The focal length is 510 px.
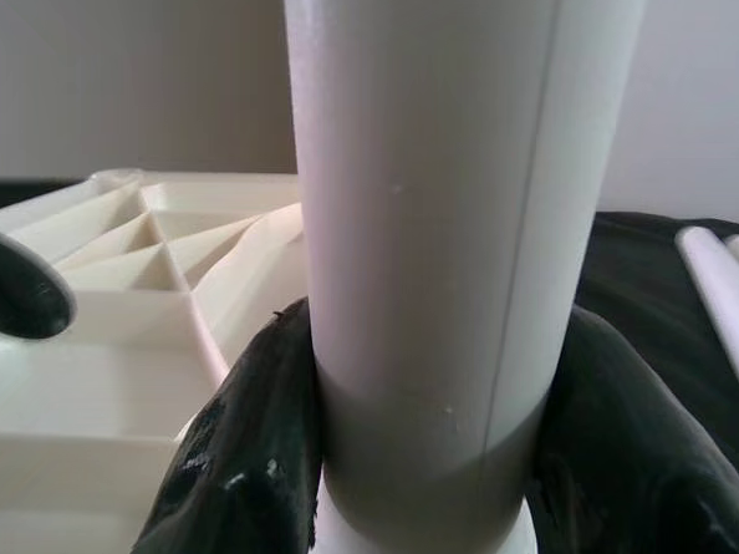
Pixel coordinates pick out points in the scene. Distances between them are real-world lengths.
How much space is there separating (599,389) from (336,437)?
36 millimetres

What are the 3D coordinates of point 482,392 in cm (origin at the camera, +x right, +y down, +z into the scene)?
(1.4, 1.4, 6.1)

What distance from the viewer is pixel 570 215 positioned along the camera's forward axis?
0.057 meters

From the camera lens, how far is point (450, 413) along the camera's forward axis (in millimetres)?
62

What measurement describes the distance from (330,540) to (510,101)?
0.073m

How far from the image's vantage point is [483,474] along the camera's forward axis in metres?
0.068

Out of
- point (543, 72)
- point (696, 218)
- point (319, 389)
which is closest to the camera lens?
point (543, 72)

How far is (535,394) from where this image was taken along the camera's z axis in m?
0.065

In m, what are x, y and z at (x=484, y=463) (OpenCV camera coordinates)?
(0.015, 0.025, 0.067)

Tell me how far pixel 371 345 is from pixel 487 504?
31 millimetres

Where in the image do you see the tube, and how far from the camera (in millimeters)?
[452, 224], 54 millimeters

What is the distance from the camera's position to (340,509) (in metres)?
0.079

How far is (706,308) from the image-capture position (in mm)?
401

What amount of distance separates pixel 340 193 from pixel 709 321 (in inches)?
16.52

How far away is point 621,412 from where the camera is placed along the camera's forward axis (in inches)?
2.31

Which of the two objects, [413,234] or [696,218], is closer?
[413,234]

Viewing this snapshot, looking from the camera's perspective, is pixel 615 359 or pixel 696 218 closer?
pixel 615 359

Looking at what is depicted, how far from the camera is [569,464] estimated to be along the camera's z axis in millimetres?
62
